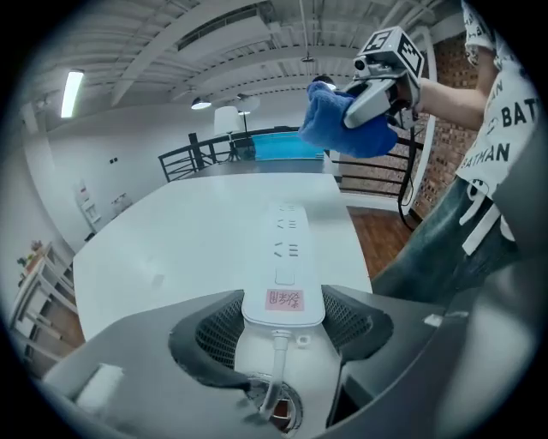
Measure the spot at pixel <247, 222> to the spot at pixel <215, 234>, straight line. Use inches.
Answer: 2.3
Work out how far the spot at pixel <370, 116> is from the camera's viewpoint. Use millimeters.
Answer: 121
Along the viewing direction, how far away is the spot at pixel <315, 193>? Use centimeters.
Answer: 29.4
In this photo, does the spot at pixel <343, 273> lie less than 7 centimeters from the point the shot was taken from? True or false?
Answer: false
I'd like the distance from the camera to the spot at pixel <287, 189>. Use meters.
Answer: 0.327
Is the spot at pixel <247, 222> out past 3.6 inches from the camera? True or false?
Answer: true
